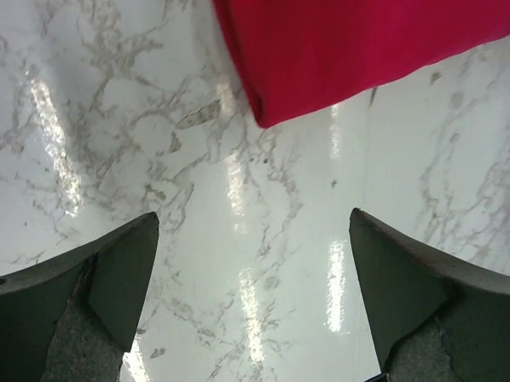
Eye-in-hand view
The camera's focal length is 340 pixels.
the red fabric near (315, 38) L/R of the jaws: Right
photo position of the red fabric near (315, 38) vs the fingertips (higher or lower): Higher
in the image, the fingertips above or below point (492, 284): Above
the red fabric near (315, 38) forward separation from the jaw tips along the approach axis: 3.0 inches
